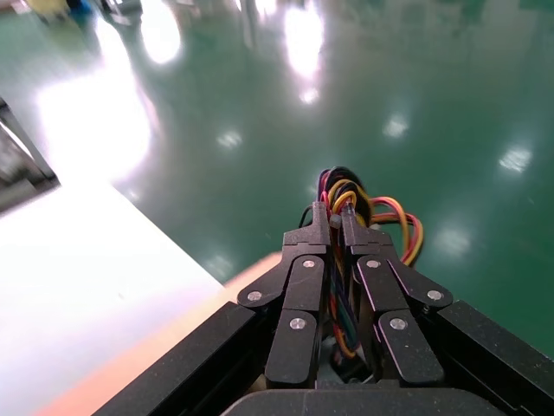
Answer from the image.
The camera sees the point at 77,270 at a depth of 70.3 centimeters.
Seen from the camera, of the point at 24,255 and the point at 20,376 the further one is the point at 24,255.
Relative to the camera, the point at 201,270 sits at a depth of 66.5 centimeters.
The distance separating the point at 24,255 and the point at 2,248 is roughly 6.1 centimeters.
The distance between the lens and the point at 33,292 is 67.7 centimeters.
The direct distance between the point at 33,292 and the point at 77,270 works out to 7.3 centimeters.
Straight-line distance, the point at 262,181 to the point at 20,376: 51.3 centimeters.
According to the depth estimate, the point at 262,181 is 81.4 centimeters from the camera.
